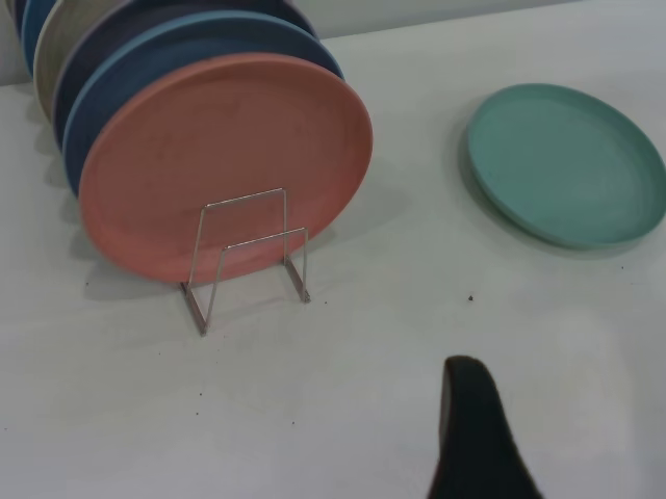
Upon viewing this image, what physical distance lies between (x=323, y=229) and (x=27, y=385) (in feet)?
0.77

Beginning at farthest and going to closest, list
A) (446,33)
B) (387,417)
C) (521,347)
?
(446,33) > (521,347) > (387,417)

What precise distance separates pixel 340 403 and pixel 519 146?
0.33 m

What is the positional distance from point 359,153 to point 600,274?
0.26 metres

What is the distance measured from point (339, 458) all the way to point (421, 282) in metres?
0.16

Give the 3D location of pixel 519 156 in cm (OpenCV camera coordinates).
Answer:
(17.5, -9.8, 62.4)

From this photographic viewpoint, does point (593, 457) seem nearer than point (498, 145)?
Yes

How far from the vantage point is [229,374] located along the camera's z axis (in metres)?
0.46

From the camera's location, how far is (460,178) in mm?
602

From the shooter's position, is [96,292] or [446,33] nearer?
[96,292]

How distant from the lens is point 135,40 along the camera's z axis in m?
0.35

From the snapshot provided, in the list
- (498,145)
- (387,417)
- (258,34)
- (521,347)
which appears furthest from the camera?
(498,145)

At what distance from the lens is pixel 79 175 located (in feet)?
1.30

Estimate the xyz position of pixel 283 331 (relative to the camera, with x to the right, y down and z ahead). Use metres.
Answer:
(-0.043, 0.056, 0.482)

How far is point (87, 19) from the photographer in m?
0.39

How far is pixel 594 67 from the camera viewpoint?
0.73m

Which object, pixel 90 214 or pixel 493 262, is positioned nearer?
pixel 90 214

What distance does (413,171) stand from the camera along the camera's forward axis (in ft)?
1.96

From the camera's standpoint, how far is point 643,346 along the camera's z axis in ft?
1.74

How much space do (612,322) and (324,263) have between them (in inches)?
9.70

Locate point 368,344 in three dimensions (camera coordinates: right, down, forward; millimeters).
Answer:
(22, 67, 488)

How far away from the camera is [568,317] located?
1.749 ft

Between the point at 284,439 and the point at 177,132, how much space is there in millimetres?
215
